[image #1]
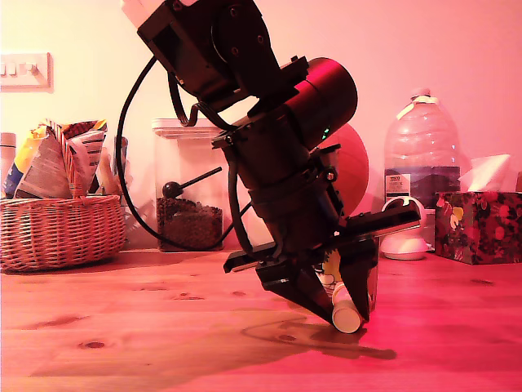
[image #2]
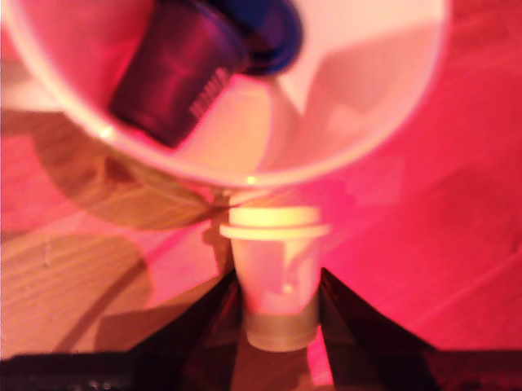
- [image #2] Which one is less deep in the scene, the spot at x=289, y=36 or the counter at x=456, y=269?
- the spot at x=289, y=36
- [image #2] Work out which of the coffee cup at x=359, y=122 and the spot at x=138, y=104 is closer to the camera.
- the coffee cup at x=359, y=122
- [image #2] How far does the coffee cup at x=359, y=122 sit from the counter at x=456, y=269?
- 10.8 cm
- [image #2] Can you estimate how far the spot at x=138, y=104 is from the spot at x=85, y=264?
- 5.8 cm
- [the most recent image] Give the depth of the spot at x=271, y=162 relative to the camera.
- 14.1 cm
